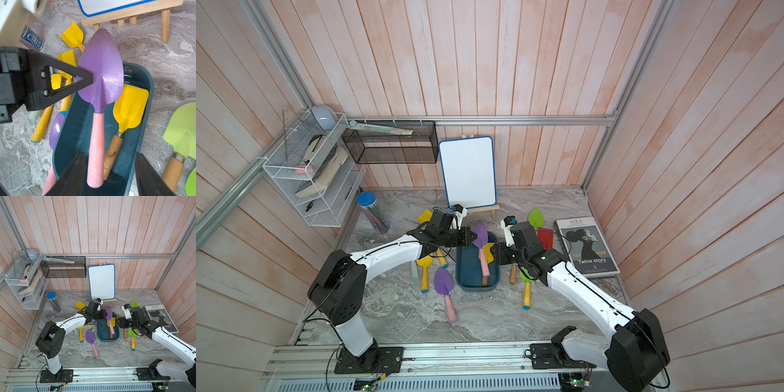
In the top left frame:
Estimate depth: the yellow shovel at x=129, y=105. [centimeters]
about 24.1 cm
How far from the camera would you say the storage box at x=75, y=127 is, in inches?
about 10.9 in
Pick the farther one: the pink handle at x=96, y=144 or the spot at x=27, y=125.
the spot at x=27, y=125
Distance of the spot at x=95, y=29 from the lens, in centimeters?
about 30.5 cm
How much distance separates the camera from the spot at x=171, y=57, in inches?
about 9.3 in
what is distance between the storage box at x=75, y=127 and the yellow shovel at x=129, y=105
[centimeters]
about 14.1 cm
